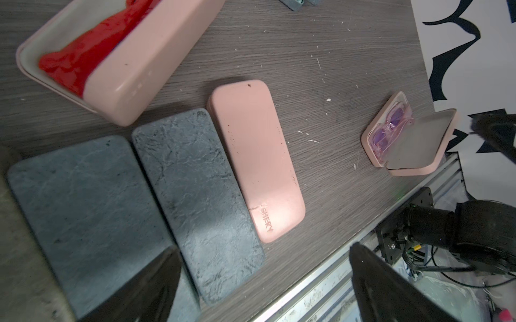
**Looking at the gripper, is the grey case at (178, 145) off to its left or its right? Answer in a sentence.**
To bring the tool in line with the grey case at (178, 145), nudge it left.

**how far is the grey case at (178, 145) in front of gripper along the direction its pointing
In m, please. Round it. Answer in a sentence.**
The gripper's remaining advance to be level with the grey case at (178, 145) is 0.08 meters.

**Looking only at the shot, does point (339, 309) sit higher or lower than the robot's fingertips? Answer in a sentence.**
Point (339, 309) is lower in the shot.

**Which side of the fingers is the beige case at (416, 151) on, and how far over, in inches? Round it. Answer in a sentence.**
Relative to the jaws, the side-to-side position of the beige case at (416, 151) is 10 inches right.

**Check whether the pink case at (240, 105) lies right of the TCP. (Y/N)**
N

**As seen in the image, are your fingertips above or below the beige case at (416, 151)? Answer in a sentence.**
The fingertips appear below the beige case at (416, 151) in the image.

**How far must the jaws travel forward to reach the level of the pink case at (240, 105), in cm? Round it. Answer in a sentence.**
The pink case at (240, 105) lies ahead of the gripper tips, along the gripper axis, by 12 centimeters.

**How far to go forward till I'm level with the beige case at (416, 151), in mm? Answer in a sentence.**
The fingertips would draw even with the beige case at (416, 151) after a forward move of 213 millimeters.

